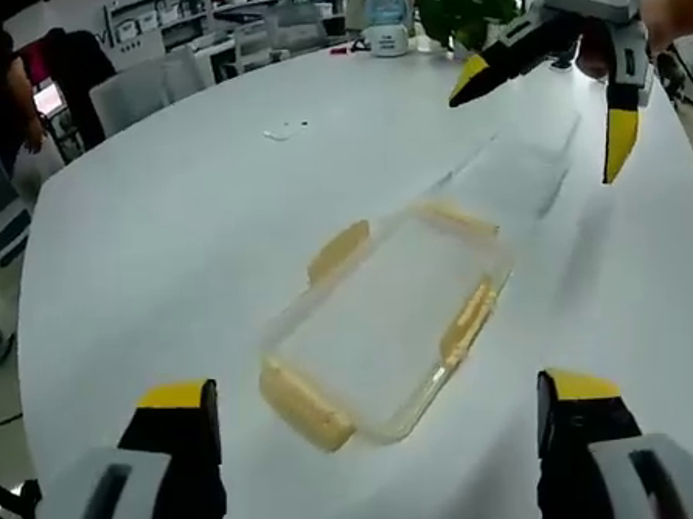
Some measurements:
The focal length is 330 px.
The white table @ (156, 243) has a depth from the camera of 31.7 centimeters.
In camera coordinates, pixel (451, 421) has a depth of 15.9 centimeters.
Pixel (327, 355) appears at a camera distance of 20.2 centimeters.
Pixel (620, 367) lies at roughly 14.9 centimeters from the camera.
